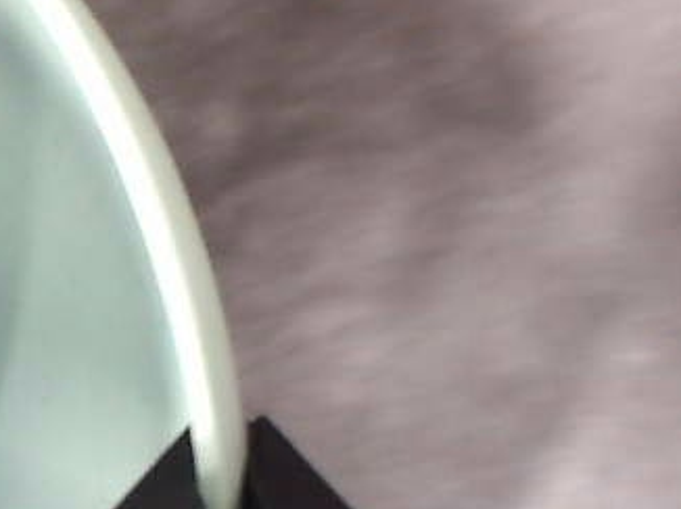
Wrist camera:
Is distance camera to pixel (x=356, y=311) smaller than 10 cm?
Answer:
No
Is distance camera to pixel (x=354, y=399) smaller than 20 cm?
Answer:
Yes
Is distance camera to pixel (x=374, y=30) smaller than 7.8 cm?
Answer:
No
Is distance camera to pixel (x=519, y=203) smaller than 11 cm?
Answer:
No
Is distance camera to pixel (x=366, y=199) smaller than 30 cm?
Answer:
Yes
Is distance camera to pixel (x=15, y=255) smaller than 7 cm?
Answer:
No
